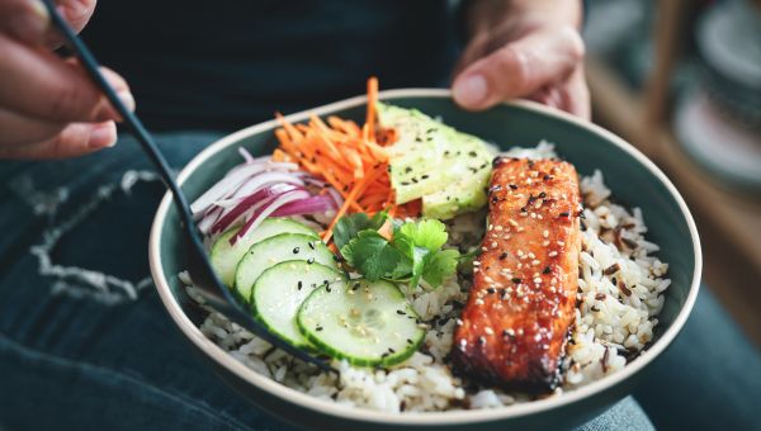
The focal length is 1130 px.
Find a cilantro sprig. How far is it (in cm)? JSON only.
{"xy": [397, 250], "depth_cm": 45.8}
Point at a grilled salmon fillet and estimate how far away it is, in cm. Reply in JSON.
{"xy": [523, 278], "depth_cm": 45.0}
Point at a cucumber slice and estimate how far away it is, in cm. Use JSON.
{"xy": [362, 323], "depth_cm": 44.4}
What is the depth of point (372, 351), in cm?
43.5
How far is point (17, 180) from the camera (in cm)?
57.7
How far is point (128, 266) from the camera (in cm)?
54.3
